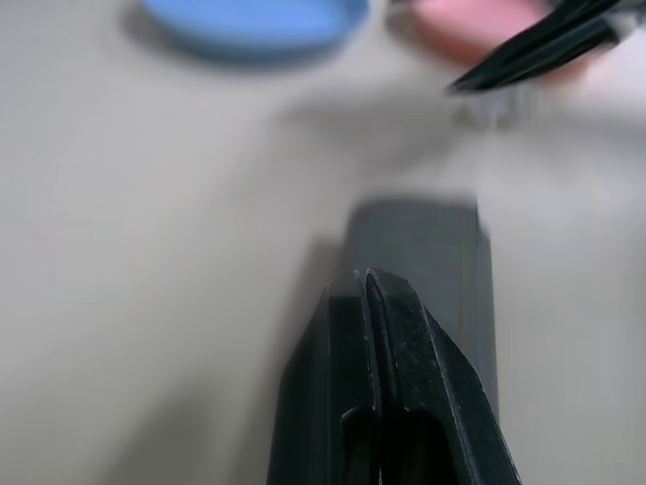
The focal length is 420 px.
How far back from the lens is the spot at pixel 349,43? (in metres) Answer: 0.347
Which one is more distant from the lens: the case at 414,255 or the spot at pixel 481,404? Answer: case at 414,255
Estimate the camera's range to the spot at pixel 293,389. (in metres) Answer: 0.062
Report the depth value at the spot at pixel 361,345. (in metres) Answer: 0.066
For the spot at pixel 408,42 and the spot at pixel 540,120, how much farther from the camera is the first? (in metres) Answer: 0.070
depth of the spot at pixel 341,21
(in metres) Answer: 0.352
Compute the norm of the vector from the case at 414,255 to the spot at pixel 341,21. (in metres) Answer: 0.284
